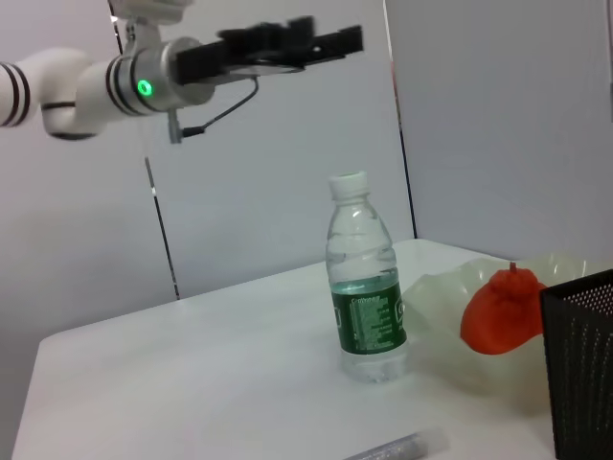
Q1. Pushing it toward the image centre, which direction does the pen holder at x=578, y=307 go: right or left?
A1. left

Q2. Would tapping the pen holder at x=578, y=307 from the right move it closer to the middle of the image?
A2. yes

